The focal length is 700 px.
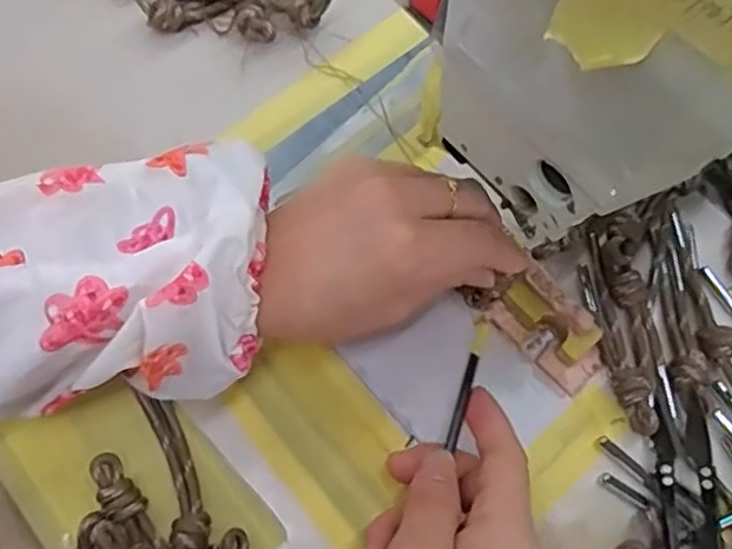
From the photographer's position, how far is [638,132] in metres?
0.18

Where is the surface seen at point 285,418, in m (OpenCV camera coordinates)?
(-0.036, 0.064, 0.312)

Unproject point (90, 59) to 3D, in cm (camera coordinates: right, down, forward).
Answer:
(-15.2, -11.9, 38.4)

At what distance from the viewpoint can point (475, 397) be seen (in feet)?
0.98

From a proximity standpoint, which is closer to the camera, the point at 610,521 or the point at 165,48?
the point at 610,521

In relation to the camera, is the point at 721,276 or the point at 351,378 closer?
the point at 351,378

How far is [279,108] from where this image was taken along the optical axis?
0.37m

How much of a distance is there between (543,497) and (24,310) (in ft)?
0.74

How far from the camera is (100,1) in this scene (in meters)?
0.39

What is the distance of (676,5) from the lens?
14.7cm

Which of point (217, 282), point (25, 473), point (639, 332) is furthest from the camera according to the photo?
point (639, 332)

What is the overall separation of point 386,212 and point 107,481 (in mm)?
157

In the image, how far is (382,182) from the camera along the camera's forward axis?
0.26 m

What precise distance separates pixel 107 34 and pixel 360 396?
244mm

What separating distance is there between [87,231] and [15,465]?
109 mm

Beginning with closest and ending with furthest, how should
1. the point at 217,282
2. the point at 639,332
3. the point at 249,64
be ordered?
1. the point at 217,282
2. the point at 639,332
3. the point at 249,64

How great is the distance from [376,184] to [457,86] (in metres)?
0.04

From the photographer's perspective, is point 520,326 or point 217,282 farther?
point 520,326

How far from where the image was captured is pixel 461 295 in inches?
13.15

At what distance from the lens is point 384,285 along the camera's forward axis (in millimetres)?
268

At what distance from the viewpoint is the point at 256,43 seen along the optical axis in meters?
0.38

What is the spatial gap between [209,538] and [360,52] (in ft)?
0.84

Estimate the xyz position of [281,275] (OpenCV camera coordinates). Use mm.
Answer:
(-33, 0, 270)
